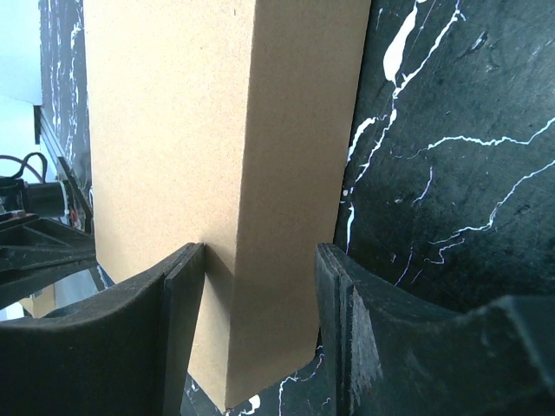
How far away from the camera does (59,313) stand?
7.3 cm

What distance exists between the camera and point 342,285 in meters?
0.101

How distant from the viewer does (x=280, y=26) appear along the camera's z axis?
11.4 centimetres

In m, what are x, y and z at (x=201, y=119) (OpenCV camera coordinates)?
(-0.031, -0.037, 0.136)

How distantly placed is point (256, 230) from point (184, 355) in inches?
2.01

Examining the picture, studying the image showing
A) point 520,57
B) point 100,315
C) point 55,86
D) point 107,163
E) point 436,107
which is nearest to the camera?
point 100,315

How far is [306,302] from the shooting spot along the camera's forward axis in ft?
0.552

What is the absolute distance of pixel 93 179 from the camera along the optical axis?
0.832ft

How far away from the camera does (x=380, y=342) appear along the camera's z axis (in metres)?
0.067

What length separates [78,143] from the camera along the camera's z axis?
1.736 feet

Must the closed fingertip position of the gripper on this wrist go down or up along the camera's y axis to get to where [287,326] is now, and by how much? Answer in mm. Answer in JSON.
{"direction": "down", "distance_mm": 38}

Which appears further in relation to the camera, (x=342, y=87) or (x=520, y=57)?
(x=342, y=87)

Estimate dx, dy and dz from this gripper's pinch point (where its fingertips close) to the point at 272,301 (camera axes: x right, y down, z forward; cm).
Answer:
(0.6, 2.3, 0.1)

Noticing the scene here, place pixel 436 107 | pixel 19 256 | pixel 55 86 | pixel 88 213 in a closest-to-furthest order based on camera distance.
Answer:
pixel 436 107 → pixel 19 256 → pixel 88 213 → pixel 55 86

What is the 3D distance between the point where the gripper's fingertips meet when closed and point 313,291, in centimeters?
4.0

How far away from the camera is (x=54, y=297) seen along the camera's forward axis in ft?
3.041

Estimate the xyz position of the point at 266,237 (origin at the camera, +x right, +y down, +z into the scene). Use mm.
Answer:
(-5, 11, 137)

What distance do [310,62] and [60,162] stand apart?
25.56 inches

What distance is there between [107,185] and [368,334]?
0.693ft

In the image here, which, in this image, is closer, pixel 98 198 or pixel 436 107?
pixel 436 107

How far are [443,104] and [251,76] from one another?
0.072 metres

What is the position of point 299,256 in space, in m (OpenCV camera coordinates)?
(0.010, 0.020, 0.154)

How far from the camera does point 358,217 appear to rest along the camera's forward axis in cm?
16.0

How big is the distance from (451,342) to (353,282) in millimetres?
49

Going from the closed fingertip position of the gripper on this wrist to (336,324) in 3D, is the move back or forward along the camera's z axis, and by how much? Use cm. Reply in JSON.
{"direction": "back", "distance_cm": 3.9}

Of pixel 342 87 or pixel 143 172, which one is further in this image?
pixel 143 172

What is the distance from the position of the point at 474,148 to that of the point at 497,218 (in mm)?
26
